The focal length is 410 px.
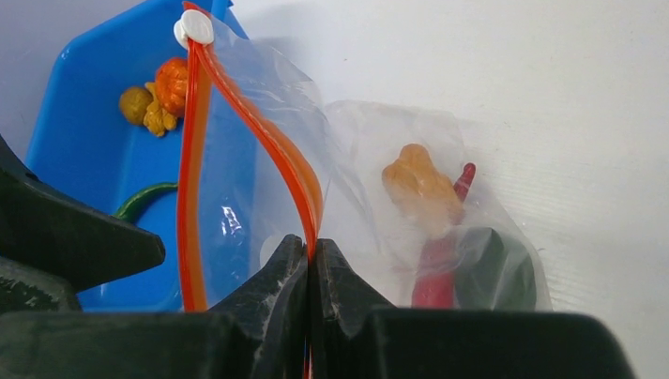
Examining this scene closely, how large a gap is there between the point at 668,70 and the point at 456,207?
0.651 feet

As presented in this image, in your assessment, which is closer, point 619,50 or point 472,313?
point 472,313

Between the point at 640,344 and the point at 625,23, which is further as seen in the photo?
the point at 625,23

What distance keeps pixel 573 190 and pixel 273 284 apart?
0.317 meters

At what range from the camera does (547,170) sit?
34.9 centimetres

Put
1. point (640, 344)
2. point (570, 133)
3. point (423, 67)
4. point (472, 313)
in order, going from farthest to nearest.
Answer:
point (423, 67)
point (570, 133)
point (640, 344)
point (472, 313)

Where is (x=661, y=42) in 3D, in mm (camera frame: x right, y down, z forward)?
(271, -122, 348)

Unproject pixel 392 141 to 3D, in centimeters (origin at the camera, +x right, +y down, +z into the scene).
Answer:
(5.9, -4.9, 41.8)

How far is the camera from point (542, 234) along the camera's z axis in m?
0.333

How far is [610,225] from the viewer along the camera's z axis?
316 millimetres

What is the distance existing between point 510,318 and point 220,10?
0.462 metres

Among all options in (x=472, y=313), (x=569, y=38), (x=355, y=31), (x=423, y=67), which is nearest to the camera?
(x=472, y=313)

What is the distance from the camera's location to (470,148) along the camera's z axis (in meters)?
0.385

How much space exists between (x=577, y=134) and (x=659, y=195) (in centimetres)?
7.4

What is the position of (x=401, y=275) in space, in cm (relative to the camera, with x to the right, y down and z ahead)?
(5.8, 7.5, 35.5)

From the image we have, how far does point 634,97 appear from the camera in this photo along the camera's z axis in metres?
0.341

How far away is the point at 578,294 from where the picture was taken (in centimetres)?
30.8

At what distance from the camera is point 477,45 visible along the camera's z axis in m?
0.421

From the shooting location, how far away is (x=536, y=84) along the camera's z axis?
38.0cm

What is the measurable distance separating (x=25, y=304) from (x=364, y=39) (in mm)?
450

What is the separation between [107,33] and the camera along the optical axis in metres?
0.530

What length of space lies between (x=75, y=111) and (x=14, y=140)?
0.314 feet

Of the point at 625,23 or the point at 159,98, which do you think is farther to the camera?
the point at 159,98
